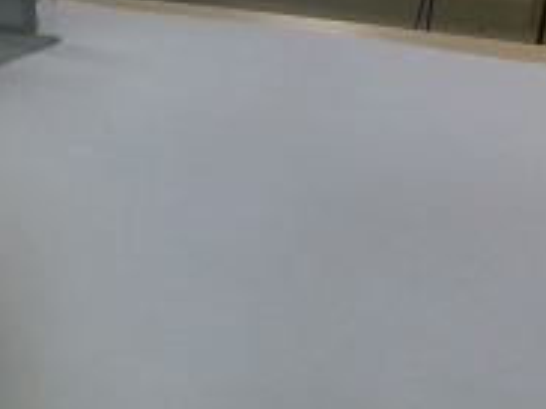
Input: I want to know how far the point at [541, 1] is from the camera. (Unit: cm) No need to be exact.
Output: Approx. 146 centimetres.
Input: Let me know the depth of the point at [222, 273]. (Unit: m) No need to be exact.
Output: Approx. 0.25 metres.
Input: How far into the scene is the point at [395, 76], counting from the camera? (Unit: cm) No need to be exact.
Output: Approx. 42 centimetres.
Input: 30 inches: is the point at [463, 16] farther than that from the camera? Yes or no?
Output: Yes.
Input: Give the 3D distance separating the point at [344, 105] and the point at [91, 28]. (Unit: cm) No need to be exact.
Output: Approx. 26 centimetres.
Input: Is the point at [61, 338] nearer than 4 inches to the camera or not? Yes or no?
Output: No.
